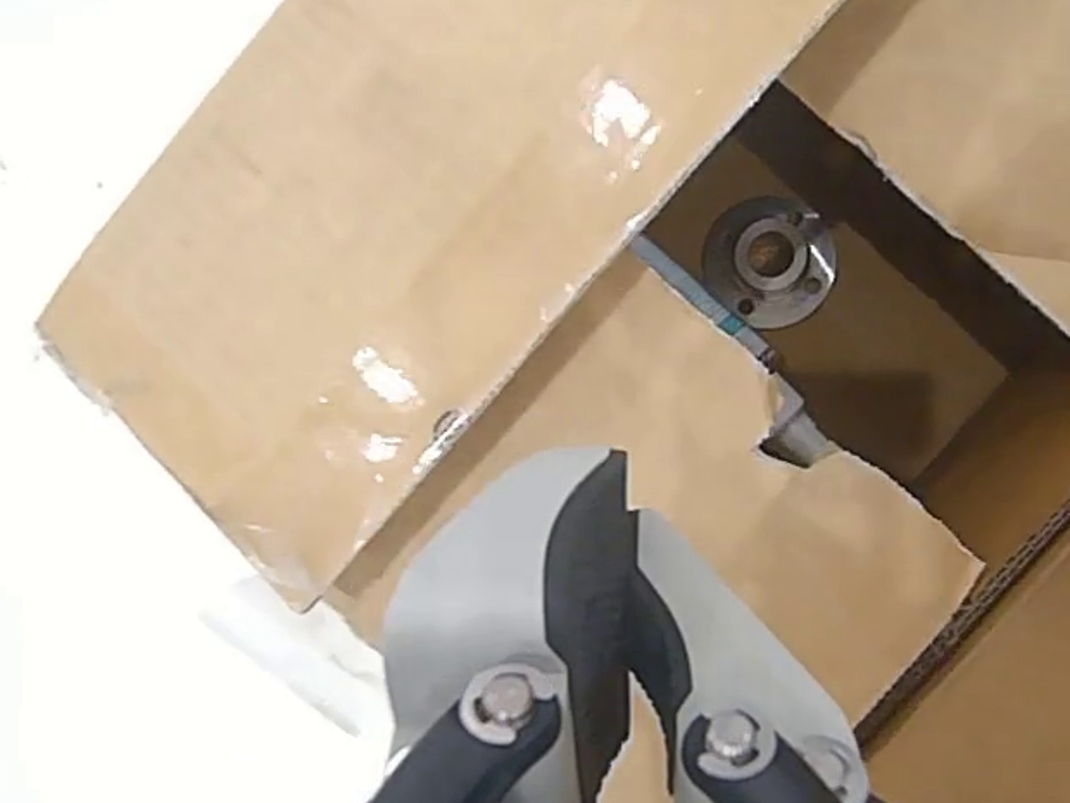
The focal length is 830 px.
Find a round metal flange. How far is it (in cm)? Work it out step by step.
Position in the image: (765, 256)
Endpoints: (723, 212), (817, 306)
Size in the image = sqrt((817 - 723)**2 + (306 - 212)**2) = 133 px
Physical size ~ 5.7 cm
Distance from the camera = focal length * physical size / size in the image = 830 * 5.7 / 133 = 35.6 cm
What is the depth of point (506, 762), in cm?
8.3
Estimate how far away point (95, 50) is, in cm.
38.2
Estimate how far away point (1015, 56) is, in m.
0.21
